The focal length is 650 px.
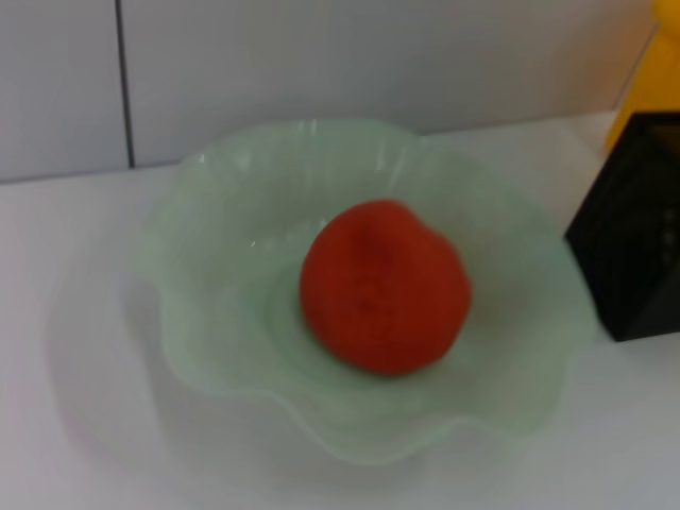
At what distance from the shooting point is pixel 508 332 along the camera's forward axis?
0.341 meters

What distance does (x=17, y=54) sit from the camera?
33.4cm

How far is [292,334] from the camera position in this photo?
337 mm

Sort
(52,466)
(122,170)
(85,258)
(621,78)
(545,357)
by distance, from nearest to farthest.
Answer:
(52,466)
(545,357)
(85,258)
(122,170)
(621,78)

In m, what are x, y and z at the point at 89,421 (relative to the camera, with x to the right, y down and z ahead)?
(-0.108, 0.073, 0.290)

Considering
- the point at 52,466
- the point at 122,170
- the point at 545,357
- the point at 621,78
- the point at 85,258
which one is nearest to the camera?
the point at 52,466

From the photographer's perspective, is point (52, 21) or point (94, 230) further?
point (94, 230)

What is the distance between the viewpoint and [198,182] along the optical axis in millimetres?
350

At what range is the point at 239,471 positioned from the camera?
0.284m

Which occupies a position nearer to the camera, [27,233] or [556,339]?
[556,339]

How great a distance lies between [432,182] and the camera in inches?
15.53

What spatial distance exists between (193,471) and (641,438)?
0.222 m

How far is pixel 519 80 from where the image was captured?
49.0cm

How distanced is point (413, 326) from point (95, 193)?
0.215m

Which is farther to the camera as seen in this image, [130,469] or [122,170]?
[122,170]

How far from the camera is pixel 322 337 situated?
0.323 metres

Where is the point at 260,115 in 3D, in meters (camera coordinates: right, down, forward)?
(-0.047, -0.093, 0.422)

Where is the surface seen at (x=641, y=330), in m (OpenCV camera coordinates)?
(0.174, 0.041, 0.370)

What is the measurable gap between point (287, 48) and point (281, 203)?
3.80 inches

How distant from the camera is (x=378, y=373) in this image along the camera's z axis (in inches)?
12.90

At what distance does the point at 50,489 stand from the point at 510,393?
203 mm

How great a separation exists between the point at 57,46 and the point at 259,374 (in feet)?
0.653

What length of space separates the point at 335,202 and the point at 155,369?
147mm
